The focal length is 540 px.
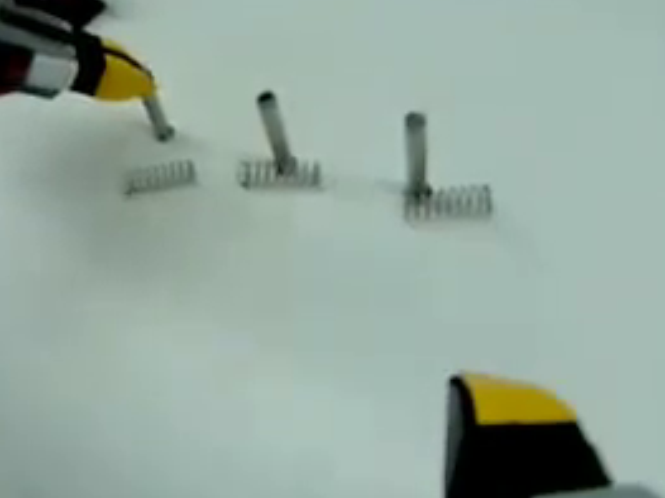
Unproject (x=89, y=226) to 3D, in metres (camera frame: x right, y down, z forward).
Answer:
(-0.162, -0.012, 0.331)

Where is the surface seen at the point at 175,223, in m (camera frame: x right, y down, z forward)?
(-0.098, -0.015, 0.323)

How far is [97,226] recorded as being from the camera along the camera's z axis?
33.1 centimetres

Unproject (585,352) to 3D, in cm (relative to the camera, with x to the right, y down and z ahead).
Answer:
(12.6, 5.5, 23.8)

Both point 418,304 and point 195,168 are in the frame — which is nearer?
point 418,304

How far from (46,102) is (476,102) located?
1.264 ft

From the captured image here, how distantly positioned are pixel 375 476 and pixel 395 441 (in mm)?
18

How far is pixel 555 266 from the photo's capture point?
0.27 metres

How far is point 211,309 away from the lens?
283mm

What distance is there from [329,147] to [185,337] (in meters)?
0.15

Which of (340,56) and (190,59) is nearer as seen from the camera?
(340,56)

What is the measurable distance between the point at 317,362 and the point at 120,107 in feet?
0.95

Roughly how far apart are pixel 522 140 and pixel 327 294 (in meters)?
0.16

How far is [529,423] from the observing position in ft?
0.32

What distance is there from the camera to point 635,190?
0.936 feet

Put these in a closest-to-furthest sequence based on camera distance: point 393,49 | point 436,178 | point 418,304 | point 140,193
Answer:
point 418,304
point 436,178
point 140,193
point 393,49

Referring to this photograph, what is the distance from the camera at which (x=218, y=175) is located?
34.4cm

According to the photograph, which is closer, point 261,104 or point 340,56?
point 261,104

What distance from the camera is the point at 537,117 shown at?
33.2 cm

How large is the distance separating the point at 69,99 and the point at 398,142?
1.010 ft

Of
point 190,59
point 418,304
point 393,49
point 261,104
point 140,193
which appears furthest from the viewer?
point 190,59

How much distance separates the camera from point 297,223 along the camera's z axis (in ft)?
1.02

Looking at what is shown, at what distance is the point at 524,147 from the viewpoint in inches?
12.55
